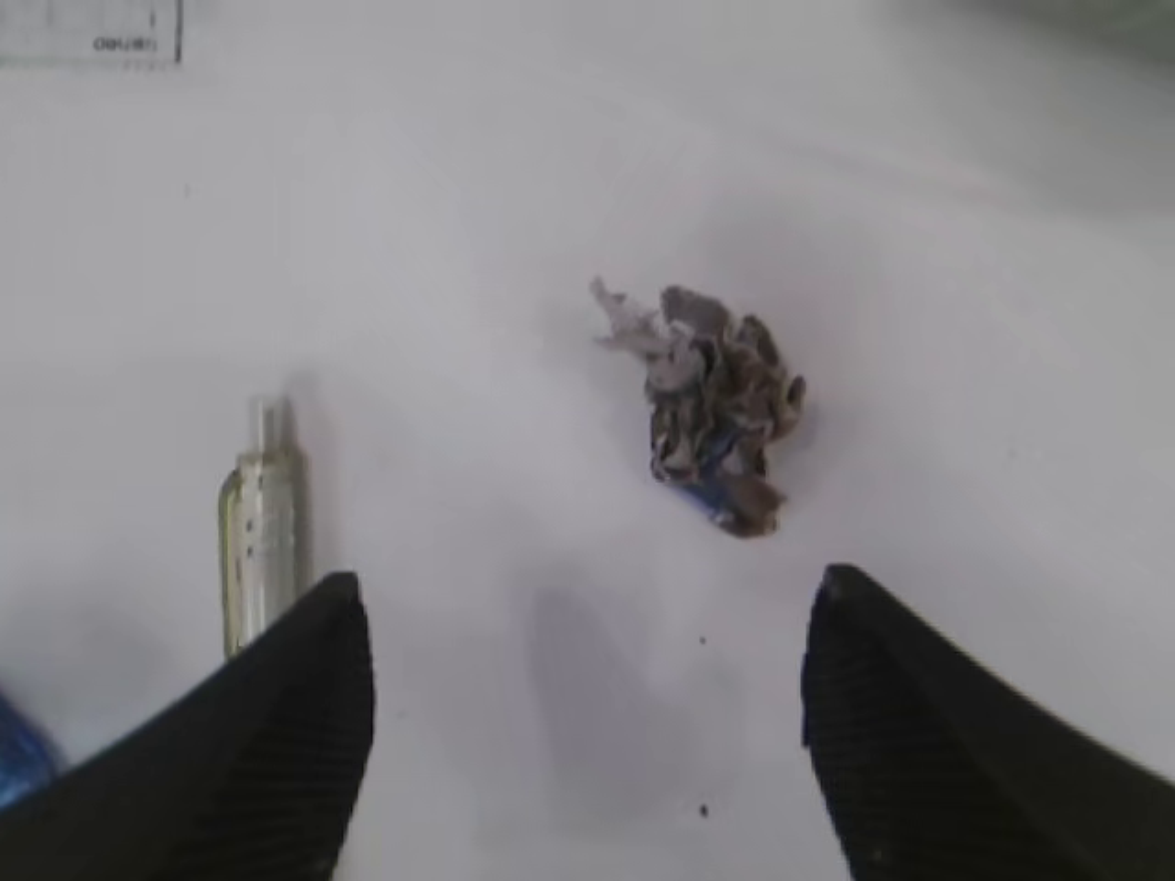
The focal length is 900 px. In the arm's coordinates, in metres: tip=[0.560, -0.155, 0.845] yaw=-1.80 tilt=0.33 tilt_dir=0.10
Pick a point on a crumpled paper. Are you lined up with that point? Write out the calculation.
Crumpled paper: at (715, 402)
Going straight down, the gripper lands at: (609, 499)
Gap right in the picture ≈ 0.020 m
Gap up in the picture ≈ 0.022 m
Picture right, in the arm's axes = (cos(yaw), sin(yaw)) = (cos(-1.80), sin(-1.80)) = (-0.227, -0.974)
Picture up, in the arm's axes = (-sin(yaw), cos(yaw)) = (0.974, -0.227)
Move = gap right × picture right + gap up × picture up = 0.020 × (-0.227, -0.974) + 0.022 × (0.974, -0.227) = (0.017, -0.024) m
Goal = tip + move = (0.560, -0.155) + (0.017, -0.024) = (0.577, -0.179) m
Distance to move = √(0.017² + (-0.024)²) = 0.029 m
Lined up (within 0.02 m)? 0.029 ≥ 0.02, so no
